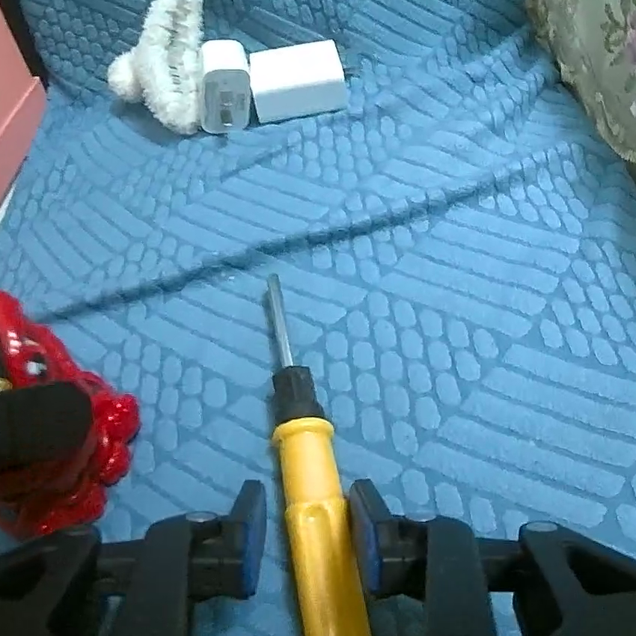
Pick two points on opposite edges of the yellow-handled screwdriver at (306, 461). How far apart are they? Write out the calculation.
Actual size ≈ 1.5 cm
Edges: (280, 467), (333, 457)
Size in the image = √((333 - 280)² + (467 - 457)²) = 54 px
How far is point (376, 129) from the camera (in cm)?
27.2
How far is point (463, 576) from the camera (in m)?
0.08
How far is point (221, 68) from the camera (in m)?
0.25
